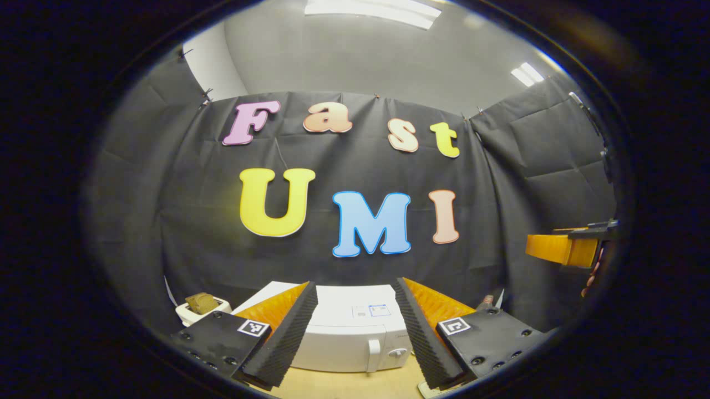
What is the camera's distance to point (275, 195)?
71.2cm

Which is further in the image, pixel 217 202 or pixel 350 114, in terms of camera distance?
pixel 350 114

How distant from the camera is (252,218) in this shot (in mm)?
659

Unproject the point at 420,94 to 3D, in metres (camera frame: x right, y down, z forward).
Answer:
(0.872, -1.651, 1.814)

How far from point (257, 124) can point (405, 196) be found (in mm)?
882

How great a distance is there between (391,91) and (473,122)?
134.1 cm

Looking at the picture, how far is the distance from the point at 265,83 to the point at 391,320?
9.473 feet

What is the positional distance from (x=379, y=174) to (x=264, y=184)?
1.727 feet

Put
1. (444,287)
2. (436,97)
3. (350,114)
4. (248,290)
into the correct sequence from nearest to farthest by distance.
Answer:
(248,290), (444,287), (350,114), (436,97)

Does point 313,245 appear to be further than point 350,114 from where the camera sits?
No

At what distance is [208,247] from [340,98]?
3.778 feet

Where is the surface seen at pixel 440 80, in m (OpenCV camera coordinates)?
(1.064, -1.760, 1.494)

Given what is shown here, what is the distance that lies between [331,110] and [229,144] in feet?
1.932

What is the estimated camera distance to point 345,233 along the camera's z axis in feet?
2.428

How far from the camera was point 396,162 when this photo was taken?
854mm

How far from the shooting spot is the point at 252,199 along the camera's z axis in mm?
670

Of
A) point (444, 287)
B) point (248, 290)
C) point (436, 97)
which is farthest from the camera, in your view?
point (436, 97)

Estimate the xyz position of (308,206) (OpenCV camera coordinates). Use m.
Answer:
(-0.200, 0.013, 0.735)

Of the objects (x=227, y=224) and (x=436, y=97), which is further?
(x=436, y=97)

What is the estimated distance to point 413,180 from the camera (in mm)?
850

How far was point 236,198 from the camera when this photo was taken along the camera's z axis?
0.656m

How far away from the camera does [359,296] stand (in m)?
0.459

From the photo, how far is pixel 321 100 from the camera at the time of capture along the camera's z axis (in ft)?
2.838
